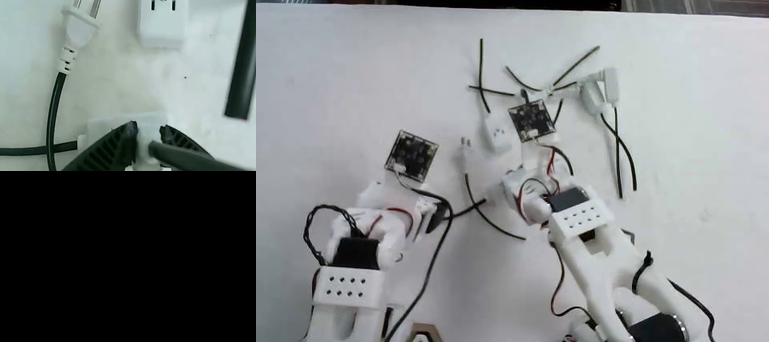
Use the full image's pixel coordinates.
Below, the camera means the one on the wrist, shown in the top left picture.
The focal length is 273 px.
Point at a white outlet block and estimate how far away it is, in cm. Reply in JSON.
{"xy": [162, 4], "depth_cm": 16.0}
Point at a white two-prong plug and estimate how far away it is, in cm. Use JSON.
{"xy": [80, 19], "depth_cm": 16.5}
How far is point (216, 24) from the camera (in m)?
0.178
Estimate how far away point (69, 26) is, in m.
0.162
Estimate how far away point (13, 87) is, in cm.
17.4
